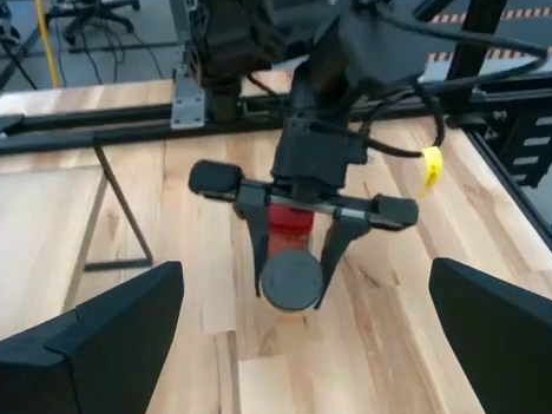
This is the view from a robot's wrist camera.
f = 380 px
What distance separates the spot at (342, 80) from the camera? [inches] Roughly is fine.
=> approximately 11 inches
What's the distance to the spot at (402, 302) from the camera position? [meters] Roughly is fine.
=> approximately 0.39 meters
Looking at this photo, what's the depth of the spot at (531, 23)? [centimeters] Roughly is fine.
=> approximately 241 centimeters
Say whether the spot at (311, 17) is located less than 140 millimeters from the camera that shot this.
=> nope
